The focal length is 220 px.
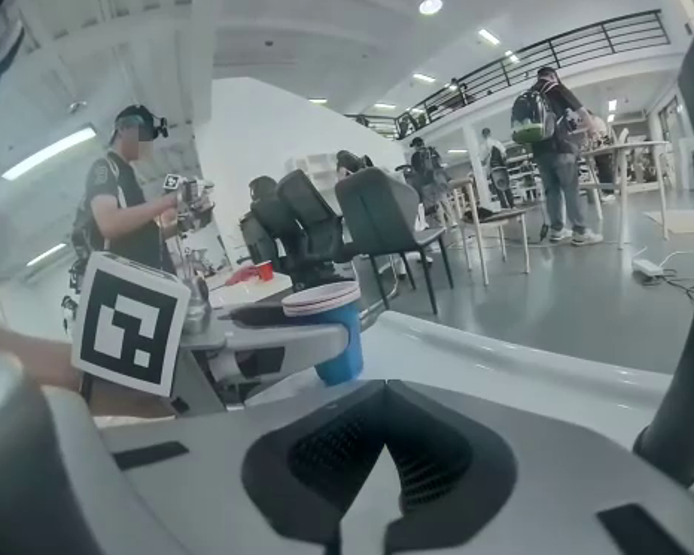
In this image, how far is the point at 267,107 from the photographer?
3156mm

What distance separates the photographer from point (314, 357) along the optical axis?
172 millimetres

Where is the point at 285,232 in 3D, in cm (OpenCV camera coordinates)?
(-50.6, -35.7, 181.6)

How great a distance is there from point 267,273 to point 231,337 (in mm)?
885

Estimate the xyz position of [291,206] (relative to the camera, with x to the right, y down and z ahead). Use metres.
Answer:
(-0.403, -0.499, 1.560)

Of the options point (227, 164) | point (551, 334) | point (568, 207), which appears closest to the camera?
point (551, 334)

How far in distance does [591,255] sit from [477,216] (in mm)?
994

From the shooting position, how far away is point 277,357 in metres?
0.161

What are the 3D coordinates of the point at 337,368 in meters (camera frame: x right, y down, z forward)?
(-0.011, 0.085, 0.207)

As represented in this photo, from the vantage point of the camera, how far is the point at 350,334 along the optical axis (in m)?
0.202

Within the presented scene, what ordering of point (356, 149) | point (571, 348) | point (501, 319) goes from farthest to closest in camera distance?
point (356, 149) → point (501, 319) → point (571, 348)

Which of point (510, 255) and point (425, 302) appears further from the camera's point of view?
point (510, 255)

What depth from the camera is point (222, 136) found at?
2.693 metres

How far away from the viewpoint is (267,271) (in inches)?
39.13

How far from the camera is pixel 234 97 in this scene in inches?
111.78

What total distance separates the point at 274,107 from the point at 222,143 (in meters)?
1.227

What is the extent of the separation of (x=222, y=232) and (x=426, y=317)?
2.592m

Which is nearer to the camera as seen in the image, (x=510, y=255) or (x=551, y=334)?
(x=551, y=334)

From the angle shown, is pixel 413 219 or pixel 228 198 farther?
pixel 228 198

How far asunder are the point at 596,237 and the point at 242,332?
7.412 ft

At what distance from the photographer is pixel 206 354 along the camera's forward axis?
15.2 centimetres

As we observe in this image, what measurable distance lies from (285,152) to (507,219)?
340.4 centimetres

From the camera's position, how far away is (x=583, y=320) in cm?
62.1
